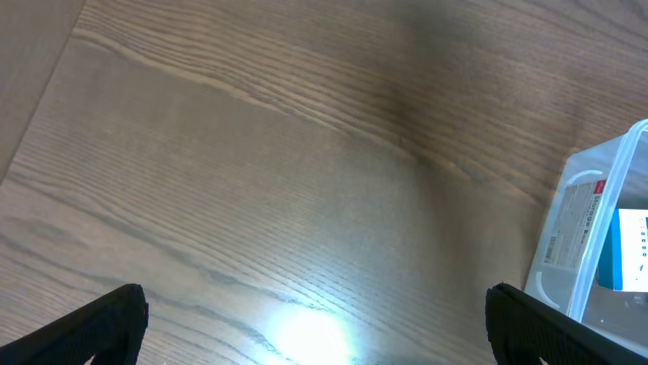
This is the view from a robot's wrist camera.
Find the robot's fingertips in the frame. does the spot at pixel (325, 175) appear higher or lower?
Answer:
higher
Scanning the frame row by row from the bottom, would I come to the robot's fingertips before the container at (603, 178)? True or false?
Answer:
true
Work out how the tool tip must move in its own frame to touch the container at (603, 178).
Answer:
244 mm to the right, then 50 mm down, then 187 mm forward
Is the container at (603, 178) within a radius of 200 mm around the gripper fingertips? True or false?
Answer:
false
